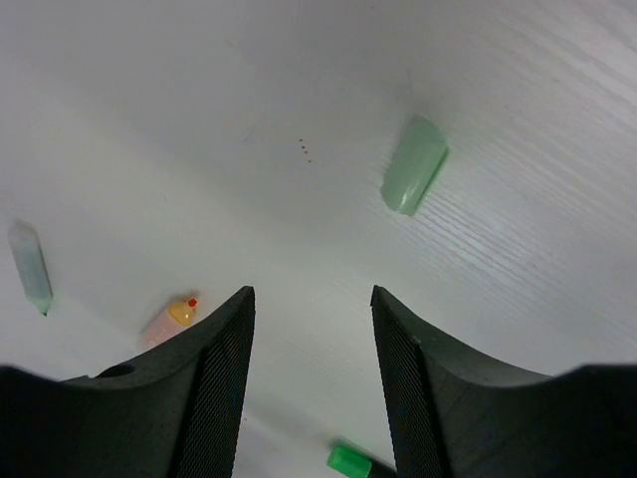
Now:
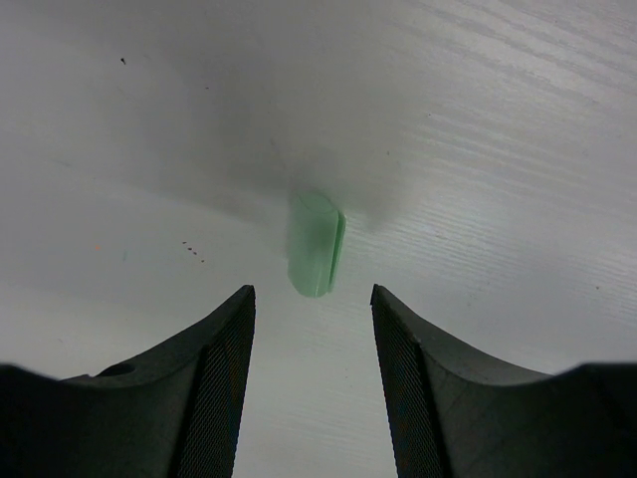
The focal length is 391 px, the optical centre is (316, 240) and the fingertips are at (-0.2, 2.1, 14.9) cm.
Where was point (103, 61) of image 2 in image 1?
out of view
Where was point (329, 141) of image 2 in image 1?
[461, 82]
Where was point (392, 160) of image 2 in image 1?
[507, 114]
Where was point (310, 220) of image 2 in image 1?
[418, 147]
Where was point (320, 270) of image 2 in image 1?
[413, 189]
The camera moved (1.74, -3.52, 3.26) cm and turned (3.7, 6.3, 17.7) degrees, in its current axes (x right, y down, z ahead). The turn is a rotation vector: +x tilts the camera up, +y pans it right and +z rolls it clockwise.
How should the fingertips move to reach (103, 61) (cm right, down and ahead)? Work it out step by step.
Match in image 1: out of view, so can't triangulate
Depth ~ 14.4 cm
Right of the camera ~ -8.0 cm
Down from the camera ~ -6.7 cm
Offset = (right, down, depth) - fingertips = (-8.0, -6.7, 14.4) - (-0.2, 2.1, 14.9) = (-7.8, -8.8, -0.5) cm
Is that point where the fingertips would close? no
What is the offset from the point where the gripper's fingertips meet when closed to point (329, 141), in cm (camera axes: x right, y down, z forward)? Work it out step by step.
Match in image 1: (461, 82)
Lens distortion: small
With the camera's turn undone = (461, 82) rotated by (-3.7, -6.3, -17.7) degrees = (364, 86)
Disparity in y = 86 - 141 = -55 px
Pixels from centre = 86 - 240 = -154 px
Depth = (focal length * move down - pixels from centre * move ahead) / disparity = (391 * (-3.52) - (-154) * 3.26) / (-55) = (-1376.32 - (-502.04)) / (-55) = -874.28 / (-55) = 15.9 cm
Right of the camera = (x - centre x) * depth / focal length = (329 - 316) * 15.9 / 391 = 0.5 cm
Down from the camera = (y - centre y) * depth / focal length = (141 - 240) * 15.9 / 391 = -4.0 cm
Offset = (right, down, depth) - fingertips = (0.5, -4.0, 15.9) - (-0.2, 2.1, 14.9) = (0.7, -6.1, 1.0) cm
Is that point where the fingertips would close? no
